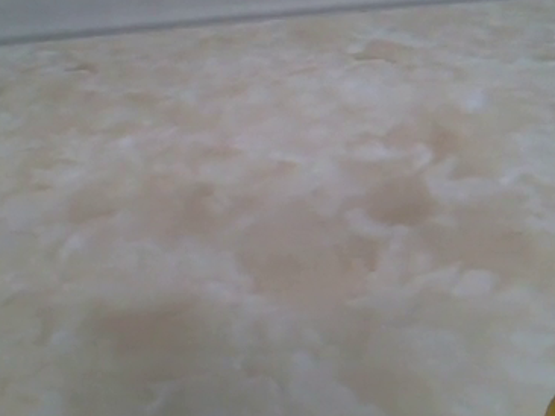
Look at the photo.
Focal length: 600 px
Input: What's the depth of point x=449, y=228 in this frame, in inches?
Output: 12.2 inches.
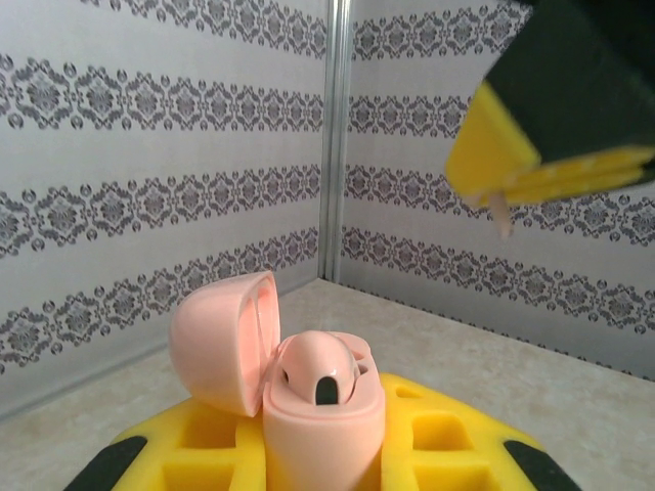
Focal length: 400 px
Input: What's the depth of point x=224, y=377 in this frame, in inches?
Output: 2.6 inches.
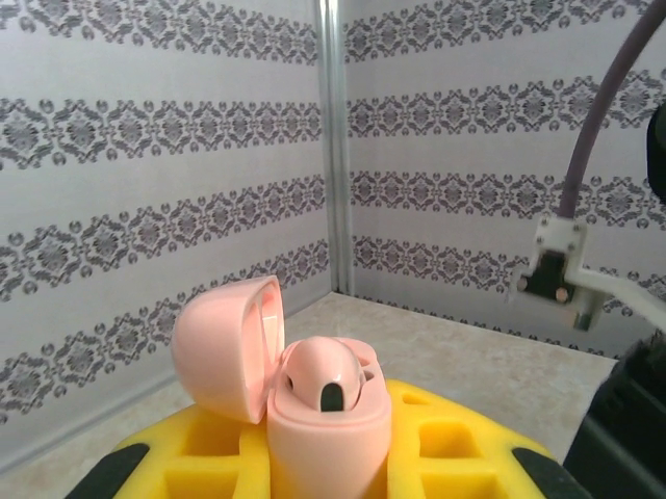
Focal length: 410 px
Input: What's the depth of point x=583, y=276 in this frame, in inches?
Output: 7.4 inches.
